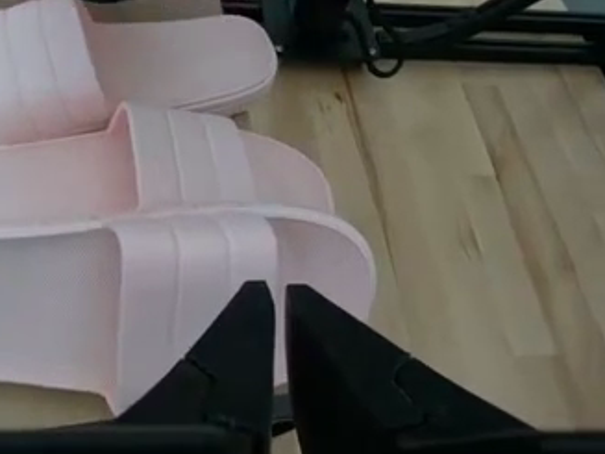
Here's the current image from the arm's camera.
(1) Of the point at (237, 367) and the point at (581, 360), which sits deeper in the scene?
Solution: The point at (581, 360), by depth.
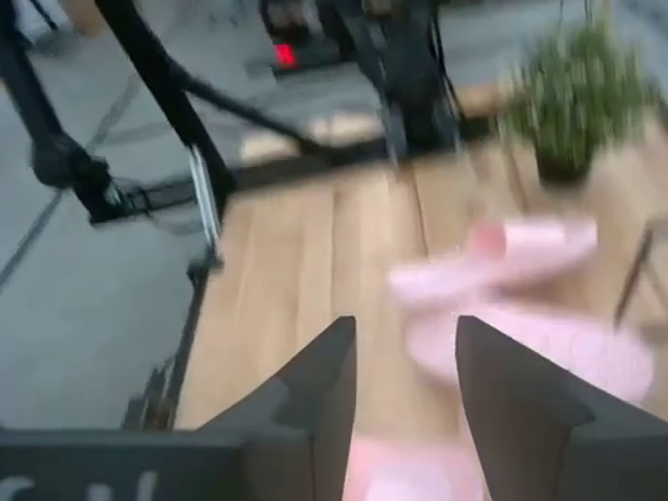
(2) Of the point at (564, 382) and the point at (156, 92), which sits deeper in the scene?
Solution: The point at (156, 92), by depth.
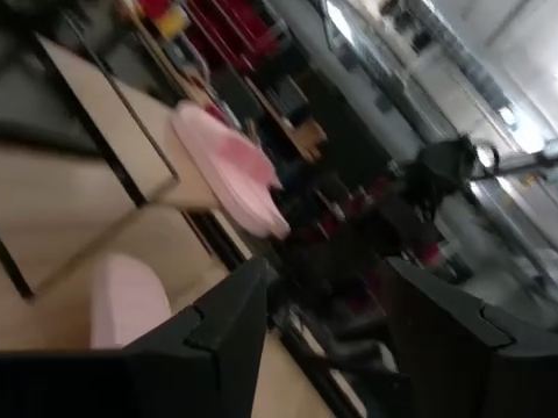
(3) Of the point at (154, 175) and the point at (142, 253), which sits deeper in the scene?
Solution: The point at (142, 253), by depth.
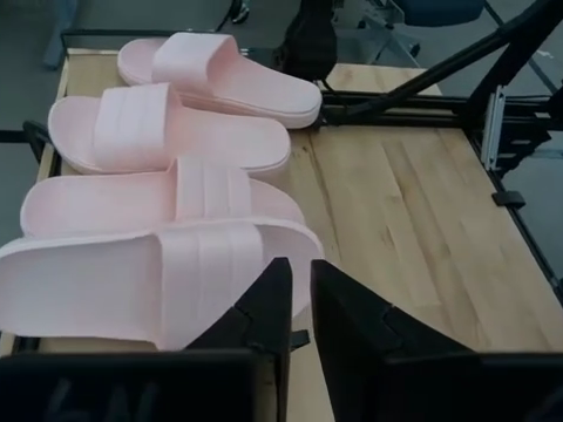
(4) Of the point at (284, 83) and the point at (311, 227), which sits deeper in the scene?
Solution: The point at (311, 227), by depth.
